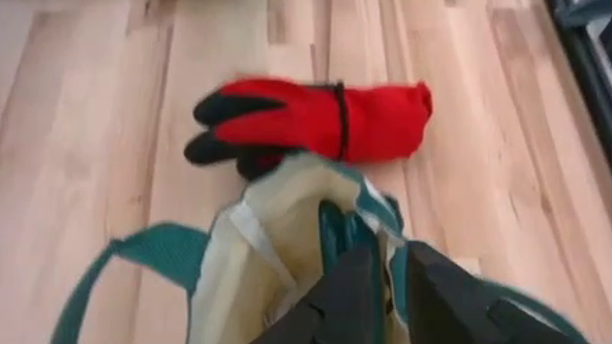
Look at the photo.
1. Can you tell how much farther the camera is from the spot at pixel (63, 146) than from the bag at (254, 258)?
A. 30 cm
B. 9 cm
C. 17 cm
C
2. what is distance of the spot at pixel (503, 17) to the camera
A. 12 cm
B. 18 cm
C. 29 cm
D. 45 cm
D
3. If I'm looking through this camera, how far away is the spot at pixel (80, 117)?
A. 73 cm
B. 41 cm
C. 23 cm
B
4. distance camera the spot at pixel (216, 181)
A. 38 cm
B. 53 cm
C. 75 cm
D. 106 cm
A
